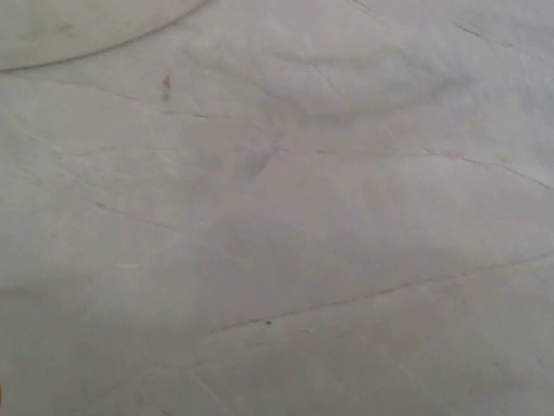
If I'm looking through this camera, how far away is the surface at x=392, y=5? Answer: 21.6 cm.
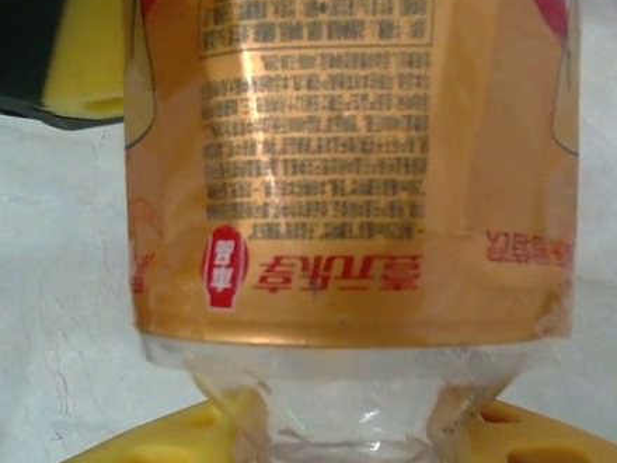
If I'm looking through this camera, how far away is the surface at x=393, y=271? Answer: 5.9 cm.
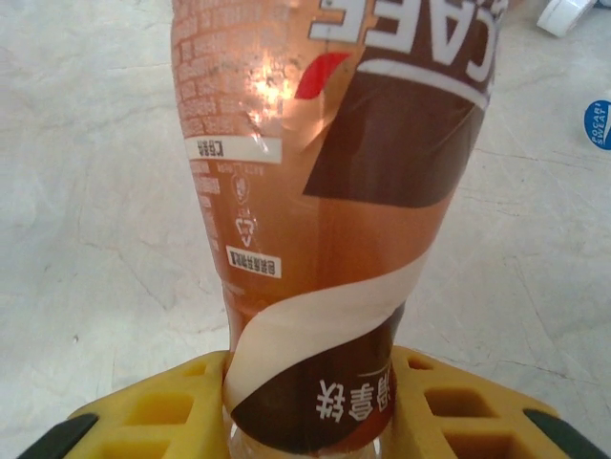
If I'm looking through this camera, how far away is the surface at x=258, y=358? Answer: 6.6 cm.
